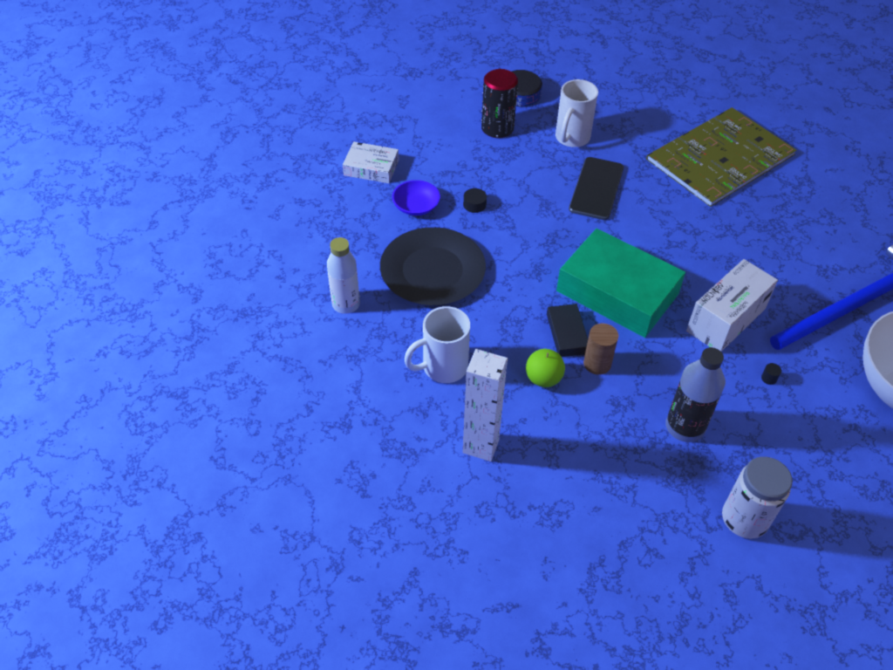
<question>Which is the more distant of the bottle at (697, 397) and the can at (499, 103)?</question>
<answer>The can.</answer>
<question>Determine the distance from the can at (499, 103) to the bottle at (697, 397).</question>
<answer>Around 0.74 m.</answer>
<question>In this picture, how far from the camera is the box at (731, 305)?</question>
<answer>Around 1.48 m.</answer>
